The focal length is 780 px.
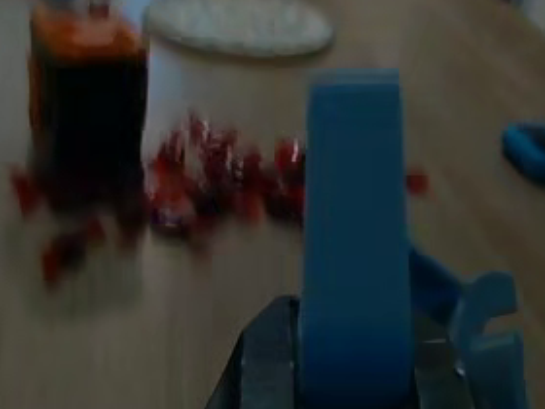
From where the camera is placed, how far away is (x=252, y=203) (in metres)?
0.473

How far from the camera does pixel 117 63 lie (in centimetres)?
45.1

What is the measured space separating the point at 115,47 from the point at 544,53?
53.3 centimetres

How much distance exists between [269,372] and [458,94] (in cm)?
63.0

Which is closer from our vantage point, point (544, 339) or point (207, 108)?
point (544, 339)

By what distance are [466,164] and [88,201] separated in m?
0.274

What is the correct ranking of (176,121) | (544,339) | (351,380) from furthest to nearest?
(176,121)
(544,339)
(351,380)

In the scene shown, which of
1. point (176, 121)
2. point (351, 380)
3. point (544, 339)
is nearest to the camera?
point (351, 380)

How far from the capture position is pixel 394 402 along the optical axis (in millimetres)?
80

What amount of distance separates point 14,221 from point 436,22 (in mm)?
579

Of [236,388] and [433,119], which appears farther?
[433,119]

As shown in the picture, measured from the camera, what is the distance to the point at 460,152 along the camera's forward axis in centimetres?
58.1

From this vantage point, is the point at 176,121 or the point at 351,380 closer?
the point at 351,380

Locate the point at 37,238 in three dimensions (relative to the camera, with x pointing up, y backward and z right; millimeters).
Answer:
(-19, -421, -127)

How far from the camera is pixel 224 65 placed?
26.43 inches

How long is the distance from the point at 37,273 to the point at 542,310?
26.9 cm

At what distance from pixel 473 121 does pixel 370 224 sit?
1.893ft

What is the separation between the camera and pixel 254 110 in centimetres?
59.7

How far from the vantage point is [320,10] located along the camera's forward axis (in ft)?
2.757

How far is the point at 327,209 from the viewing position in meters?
0.088

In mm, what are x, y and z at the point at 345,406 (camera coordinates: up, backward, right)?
(-21, -81, 8)

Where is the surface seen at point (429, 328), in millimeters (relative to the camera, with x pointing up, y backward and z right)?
(-16, -101, 20)

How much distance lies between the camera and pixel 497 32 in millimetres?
865
